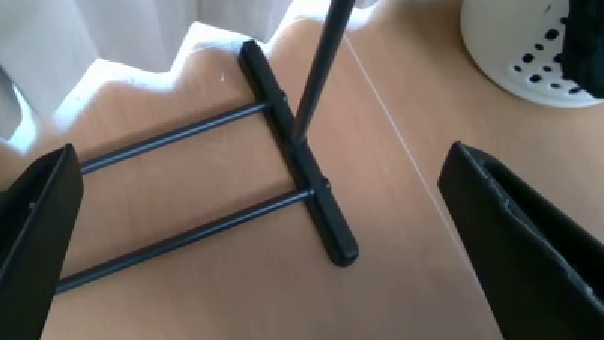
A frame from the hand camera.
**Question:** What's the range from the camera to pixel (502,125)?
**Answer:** The depth is 91.1 cm.

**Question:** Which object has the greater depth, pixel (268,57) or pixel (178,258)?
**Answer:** Pixel (268,57) is the more distant one.

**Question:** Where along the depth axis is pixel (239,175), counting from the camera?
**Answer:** The depth is 80.1 cm.

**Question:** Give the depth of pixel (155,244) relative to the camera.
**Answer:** It's roughly 72.9 cm from the lens.

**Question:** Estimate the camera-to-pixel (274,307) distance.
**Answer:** Around 73.2 cm.

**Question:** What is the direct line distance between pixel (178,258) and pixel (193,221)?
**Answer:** I'd say 6.1 cm.

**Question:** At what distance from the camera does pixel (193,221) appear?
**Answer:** I'd estimate 76.0 cm.

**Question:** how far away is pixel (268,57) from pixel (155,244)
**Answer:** Looks like 39.0 cm.

